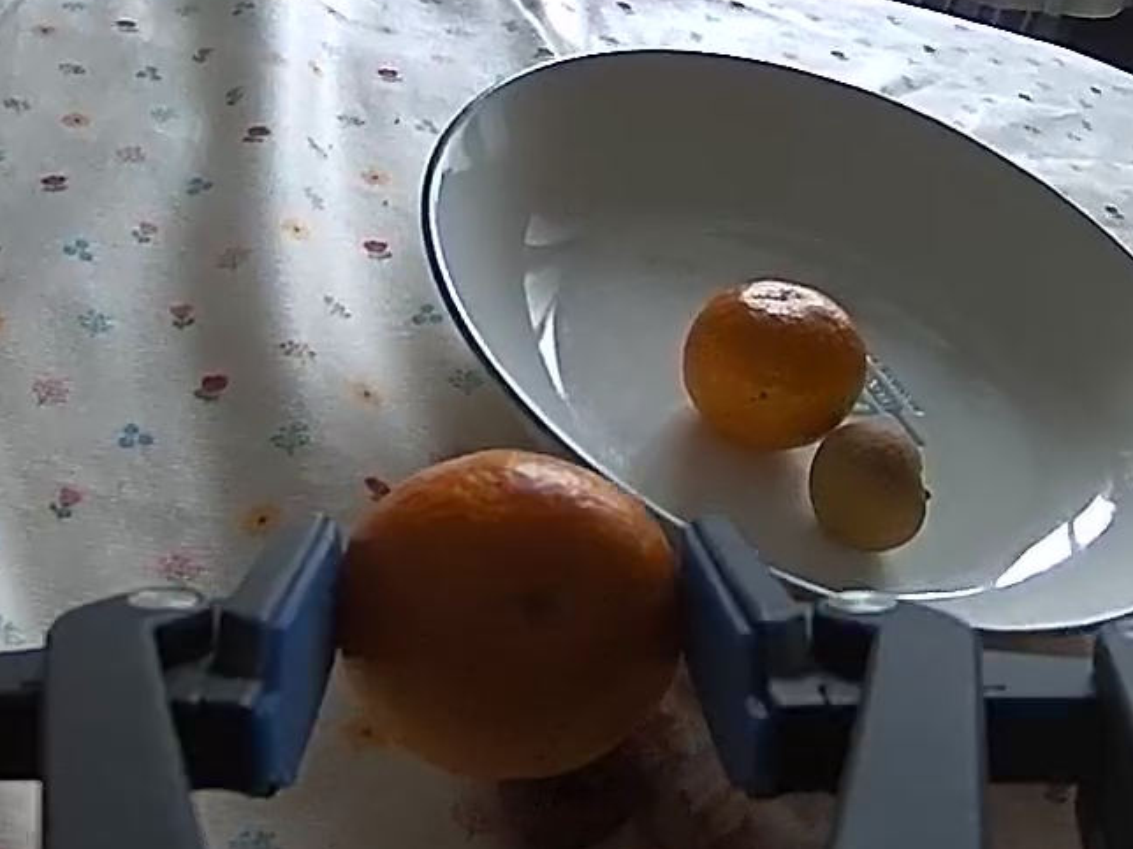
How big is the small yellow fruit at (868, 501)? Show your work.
Physical span: about 2.8 cm
Opposite edges: (868, 417), (868, 551)
Span in pixels = 551 - 417 = 134 px
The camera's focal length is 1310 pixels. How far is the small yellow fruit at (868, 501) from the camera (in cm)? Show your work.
Depth = focal length * physical span / span in pixels = 1310 * 2.8 / 134 = 27.4 cm
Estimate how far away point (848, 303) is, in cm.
34.6
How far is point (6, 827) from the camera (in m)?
0.17
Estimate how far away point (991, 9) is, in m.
1.27
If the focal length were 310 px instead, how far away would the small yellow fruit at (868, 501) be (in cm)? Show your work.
Depth = focal length * physical span / span in pixels = 310 * 2.8 / 134 = 6.5 cm
